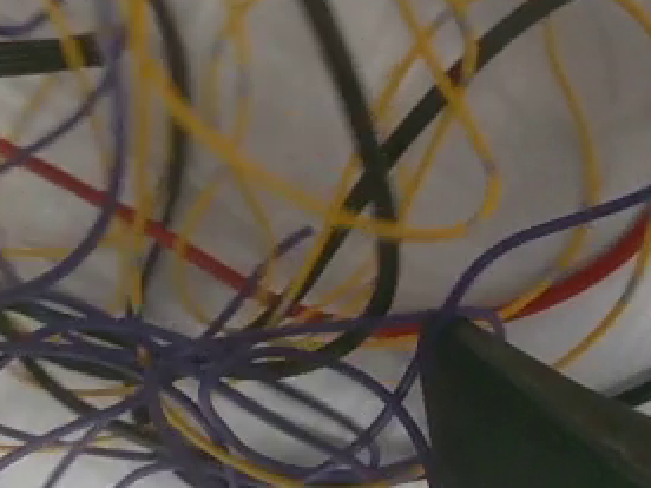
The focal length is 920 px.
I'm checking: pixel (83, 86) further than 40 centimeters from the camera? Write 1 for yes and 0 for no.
0
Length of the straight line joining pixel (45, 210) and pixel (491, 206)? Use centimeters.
8.8
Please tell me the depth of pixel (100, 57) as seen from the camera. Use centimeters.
17.5
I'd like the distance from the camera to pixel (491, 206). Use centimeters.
16.8
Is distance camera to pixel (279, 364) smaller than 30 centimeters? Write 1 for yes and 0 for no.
1
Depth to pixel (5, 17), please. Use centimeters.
17.7
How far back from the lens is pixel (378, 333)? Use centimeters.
17.6
